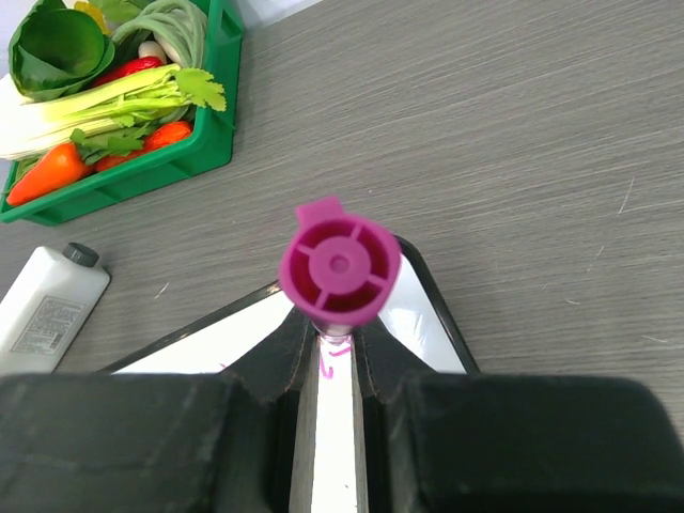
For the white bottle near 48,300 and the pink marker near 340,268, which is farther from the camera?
the white bottle
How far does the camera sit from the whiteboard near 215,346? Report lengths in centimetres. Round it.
around 22 centimetres
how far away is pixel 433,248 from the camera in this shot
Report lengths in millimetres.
around 327 millimetres
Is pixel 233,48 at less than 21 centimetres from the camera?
no
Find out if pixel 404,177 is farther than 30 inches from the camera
no
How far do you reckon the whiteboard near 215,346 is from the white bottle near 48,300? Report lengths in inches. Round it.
around 13 inches
